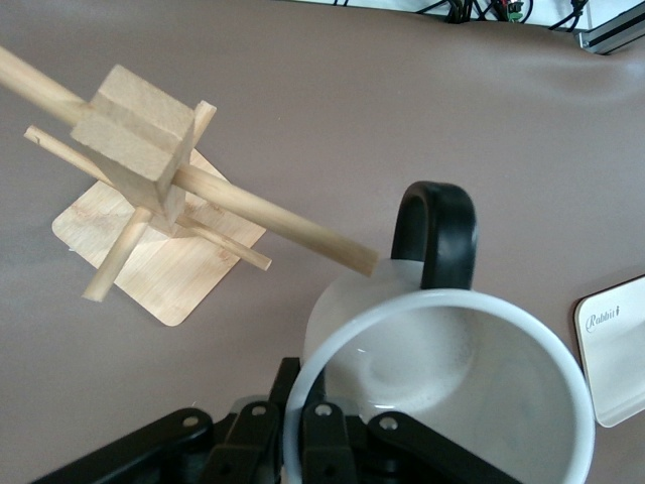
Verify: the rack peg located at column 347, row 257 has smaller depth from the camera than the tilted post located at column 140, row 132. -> no
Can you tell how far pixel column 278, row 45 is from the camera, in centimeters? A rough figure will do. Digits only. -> 48
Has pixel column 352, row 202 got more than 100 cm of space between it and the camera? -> no
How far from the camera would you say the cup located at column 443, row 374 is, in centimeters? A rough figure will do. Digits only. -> 17
